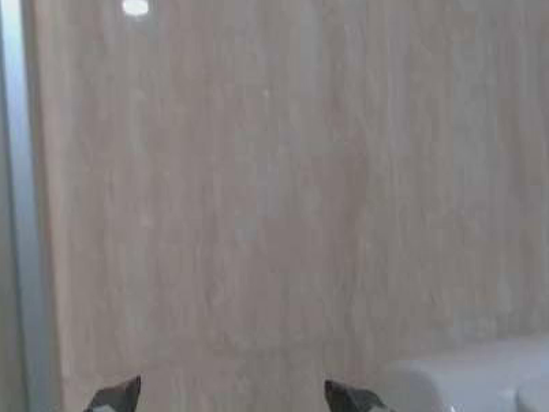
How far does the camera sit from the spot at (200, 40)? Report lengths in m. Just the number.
0.527
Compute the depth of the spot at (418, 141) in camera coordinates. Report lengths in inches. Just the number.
23.3
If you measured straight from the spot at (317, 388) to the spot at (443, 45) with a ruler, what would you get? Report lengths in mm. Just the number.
364
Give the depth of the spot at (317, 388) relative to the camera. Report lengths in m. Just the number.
0.534
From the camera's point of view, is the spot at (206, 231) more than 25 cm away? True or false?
true
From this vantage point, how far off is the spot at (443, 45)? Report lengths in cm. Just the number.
61.0
